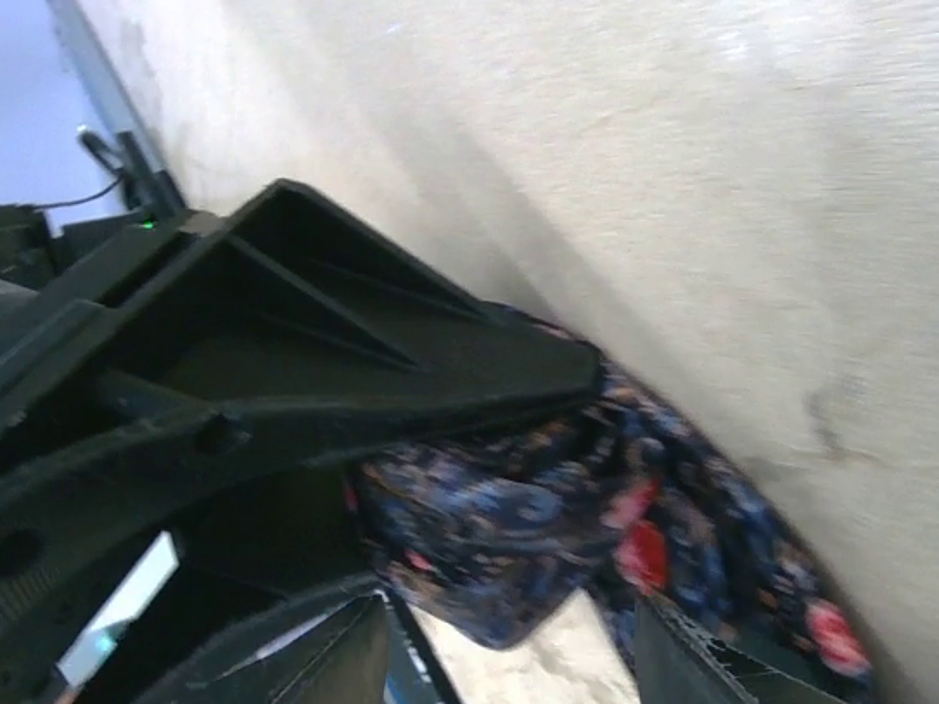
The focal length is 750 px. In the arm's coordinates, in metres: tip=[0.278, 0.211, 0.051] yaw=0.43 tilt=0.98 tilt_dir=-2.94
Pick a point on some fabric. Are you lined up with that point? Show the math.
Fabric: pixel (597, 502)
Going straight down, the gripper lands at: (565, 578)
Gap right in the image ≈ 0.001 m
Gap up in the image ≈ 0.017 m
Image right, in the arm's axes = (cos(yaw), sin(yaw)) = (cos(0.43), sin(0.43)) = (0.909, 0.417)
Image up, in the arm's axes = (-sin(yaw), cos(yaw)) = (-0.417, 0.909)
Move = gap right × image right + gap up × image up = 0.001 × (0.909, 0.417) + 0.017 × (-0.417, 0.909) = (-0.006, 0.016) m
New position = tip + move = (0.278, 0.211) + (-0.006, 0.016) = (0.272, 0.227) m
Distance to move = √((-0.006)² + 0.016²) = 0.017 m
Lined up (within 0.02 m)? 0.017 < 0.02, so yes
